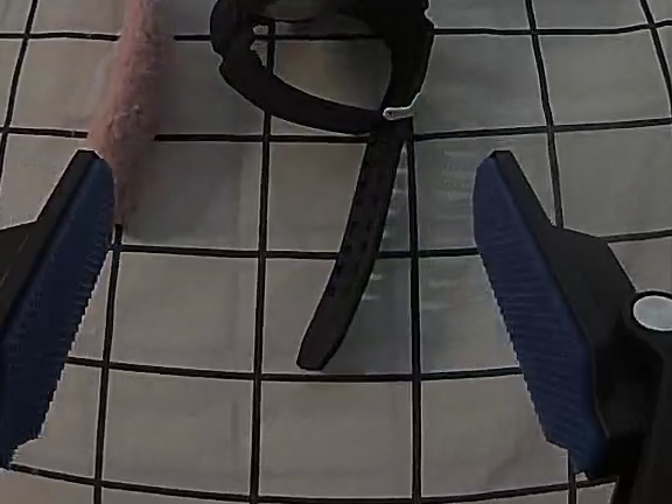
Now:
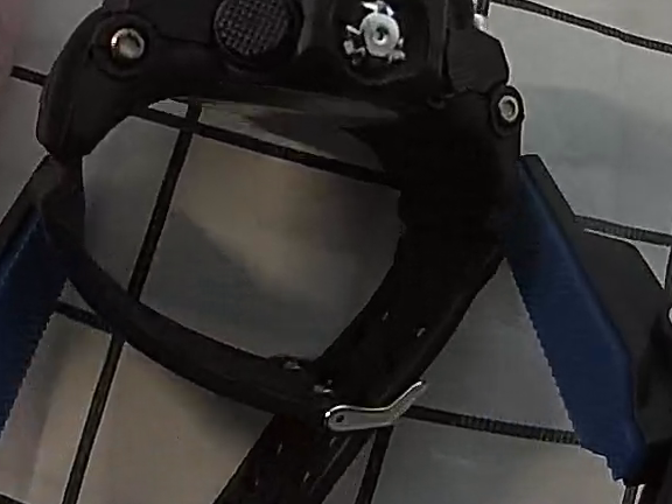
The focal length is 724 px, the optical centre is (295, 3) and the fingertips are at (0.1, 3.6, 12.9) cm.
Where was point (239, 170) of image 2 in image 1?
[299, 51]
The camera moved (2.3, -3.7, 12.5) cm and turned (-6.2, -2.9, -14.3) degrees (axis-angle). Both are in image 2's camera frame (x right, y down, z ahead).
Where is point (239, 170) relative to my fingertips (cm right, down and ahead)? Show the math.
In image 1: (299, 51)
Lens distortion: small
With the camera's turn undone = (299, 51) rotated by (6.2, 2.9, 14.3) degrees = (333, -23)
Shift in y = -23 - 170 = -193 px
Pixels from centre = -23 - 3 = -26 px
Depth = (focal length * move down - pixels from centre * move ahead) / shift = (724 * (-3.7) - (-26) * 12.5) / (-193) = (-2678.8 - (-325)) / (-193) = -2353.8 / (-193) = 12.2 cm
Right of the camera = (x - centre x) * depth / focal length = (239 - 295) * 12.2 / 724 = -0.9 cm
Down from the camera = (y - centre y) * depth / focal length = (170 - 3) * 12.2 / 724 = 2.8 cm
From the fingertips = (right, down, depth) - fingertips = (-0.9, 2.8, 12.2) - (0.1, 3.6, 12.9) = (-1.0, -0.8, -0.7) cm
Would the fingertips close on that exact spot? yes
